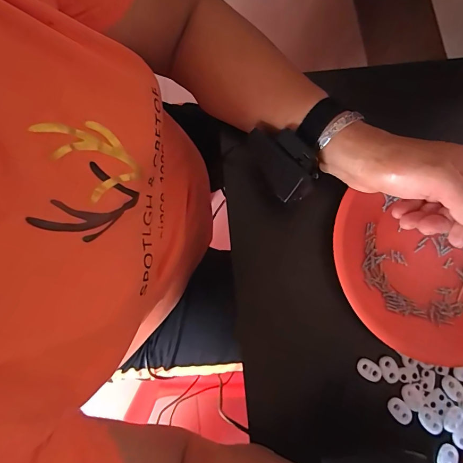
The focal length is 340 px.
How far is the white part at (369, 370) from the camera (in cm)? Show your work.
Edge pixels: (357, 362), (381, 378)
Physical size ≈ 2.6 cm
Apparent size = √((381 − 357)² + (378 − 362)²) = 29 px
Depth = focal length × physical size / apparent size = 340 × 2.6 / 29 = 30.5 cm
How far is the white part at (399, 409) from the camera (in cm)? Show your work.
Edge pixels: (390, 399), (409, 423)
Physical size ≈ 2.8 cm
Apparent size = √((409 − 390)² + (423 − 399)²) = 31 px
Depth = focal length × physical size / apparent size = 340 × 2.8 / 31 = 30.7 cm
